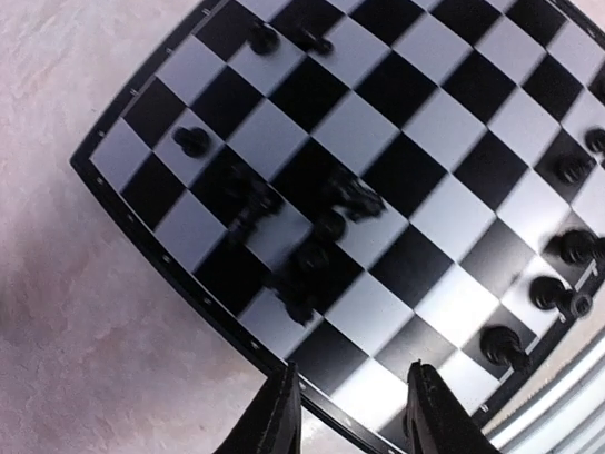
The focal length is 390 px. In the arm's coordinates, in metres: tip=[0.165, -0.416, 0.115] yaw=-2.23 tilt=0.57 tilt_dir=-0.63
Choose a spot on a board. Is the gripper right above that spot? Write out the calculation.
Board: pixel (464, 76)
Going straight down, the gripper lands at: (355, 313)
Gap right in the image: about 0.059 m
Gap up in the image: about 0.119 m
Image right, in the arm's axes = (cos(yaw), sin(yaw)) = (cos(-2.23), sin(-2.23)) = (-0.612, -0.790)
Image up, in the arm's axes = (-sin(yaw), cos(yaw)) = (0.790, -0.612)
Move = gap right * image right + gap up * image up = 0.059 * (-0.612, -0.790) + 0.119 * (0.790, -0.612) = (0.058, -0.119) m
Target = tip + move = (0.165, -0.416) + (0.058, -0.119) = (0.223, -0.535) m
Length of the move = sqrt(0.058^2 + (-0.119)^2) = 0.132 m
Lined up (within 0.02 m)? 0.132 >= 0.02, so no
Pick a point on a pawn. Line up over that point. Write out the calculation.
Pawn: pixel (195, 141)
Going straight down, the gripper lands at: (355, 313)
Gap right in the image: about -0.080 m
Gap up in the image: about 0.086 m
Image right, in the arm's axes = (cos(yaw), sin(yaw)) = (cos(-2.23), sin(-2.23)) = (-0.612, -0.790)
Image up, in the arm's axes = (-sin(yaw), cos(yaw)) = (0.790, -0.612)
Move = gap right * image right + gap up * image up = -0.080 * (-0.612, -0.790) + 0.086 * (0.790, -0.612) = (0.117, 0.011) m
Target = tip + move = (0.165, -0.416) + (0.117, 0.011) = (0.282, -0.405) m
Length of the move = sqrt(0.117^2 + 0.011^2) = 0.118 m
Lined up to begin with (within 0.02 m)? 0.118 >= 0.02, so no
